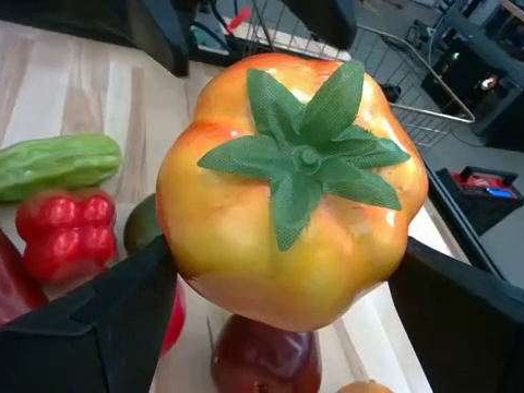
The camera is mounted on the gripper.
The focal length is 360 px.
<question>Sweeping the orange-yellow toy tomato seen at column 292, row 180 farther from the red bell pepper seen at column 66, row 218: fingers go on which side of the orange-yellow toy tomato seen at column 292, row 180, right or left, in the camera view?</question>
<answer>Left.</answer>
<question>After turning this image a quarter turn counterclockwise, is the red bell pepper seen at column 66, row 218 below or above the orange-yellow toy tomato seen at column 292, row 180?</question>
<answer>Below.</answer>
